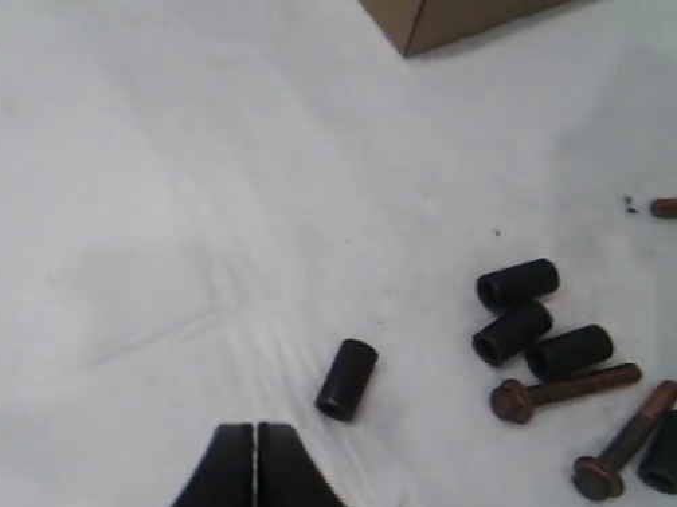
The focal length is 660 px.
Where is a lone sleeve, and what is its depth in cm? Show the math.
Location: (345, 380)
Edge pixels: (330, 418), (364, 342)
Size in the image = √((364 - 330)² + (418 - 342)²) = 83 px
Physical size ≈ 3.6 cm
Distance from the camera = focal length · physical size / size in the image = 660 · 3.6 / 83 = 28.6 cm
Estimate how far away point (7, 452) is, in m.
0.275
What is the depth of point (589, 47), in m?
0.403
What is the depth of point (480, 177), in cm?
35.5
